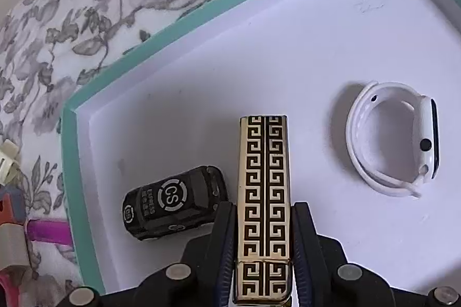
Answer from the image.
Which is the far one, the floral bedspread at (x=101, y=10) or the white plastic smartwatch at (x=376, y=92)?
(a) the floral bedspread (b) the white plastic smartwatch
(a)
Tell me if the slim gold-and-black key-patterned case at (x=263, y=205) is wider than 4 centimeters.
(a) Yes (b) No
(b)
what's the real distance the slim gold-and-black key-patterned case at (x=263, y=205) to the white plastic smartwatch at (x=376, y=92)
(a) 2.9 centimeters (b) 15.5 centimeters (c) 8.9 centimeters (d) 5.1 centimeters
(c)
